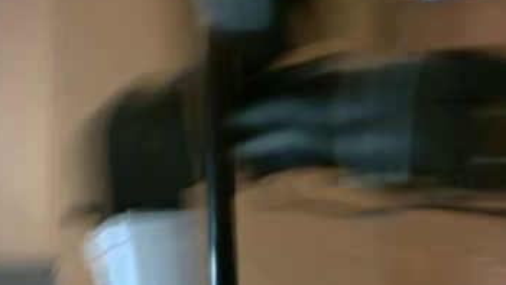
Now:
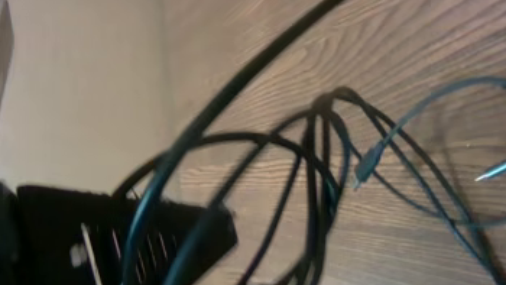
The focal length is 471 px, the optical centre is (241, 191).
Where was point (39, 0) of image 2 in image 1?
hidden
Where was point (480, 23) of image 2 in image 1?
out of view
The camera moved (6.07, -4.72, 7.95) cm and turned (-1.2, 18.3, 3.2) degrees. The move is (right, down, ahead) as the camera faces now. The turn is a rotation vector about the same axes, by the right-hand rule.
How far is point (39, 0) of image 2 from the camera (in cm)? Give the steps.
Match in image 1: hidden, so can't triangulate
Estimated depth ~ 82.2 cm
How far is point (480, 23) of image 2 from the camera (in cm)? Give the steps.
Match in image 1: out of view, so can't triangulate
Estimated depth ~ 33.5 cm
